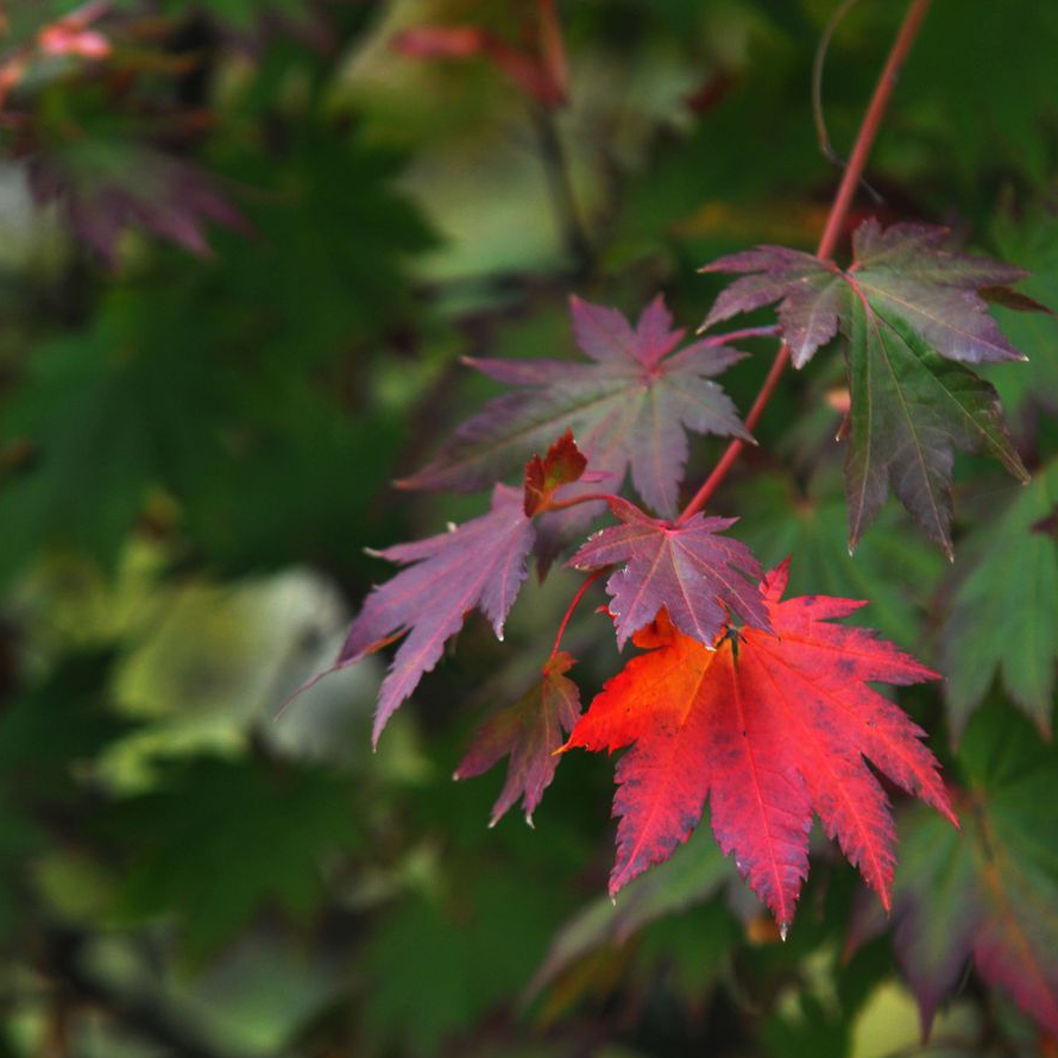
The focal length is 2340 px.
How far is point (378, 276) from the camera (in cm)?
64.4
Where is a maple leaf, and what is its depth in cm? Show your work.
Location: (763, 745)
Endpoints: (564, 745), (920, 738)
Apparent span = √((920 - 564)² + (745 - 738)²) = 356 px
Actual span ≈ 5.5 cm
Distance = focal length × actual span / apparent span = 2340 × 5.5 / 356 = 36.2 cm
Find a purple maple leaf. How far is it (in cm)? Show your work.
Location: (599, 407)
Endpoints: (400, 482), (738, 357)
Apparent span = √((738 - 400)² + (482 - 357)²) = 360 px
Actual span ≈ 6.2 cm
Distance = focal length × actual span / apparent span = 2340 × 6.2 / 360 = 40.3 cm
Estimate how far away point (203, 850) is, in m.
0.626
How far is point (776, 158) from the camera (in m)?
0.591
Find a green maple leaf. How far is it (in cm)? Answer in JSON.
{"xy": [1041, 870], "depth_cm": 43.7}
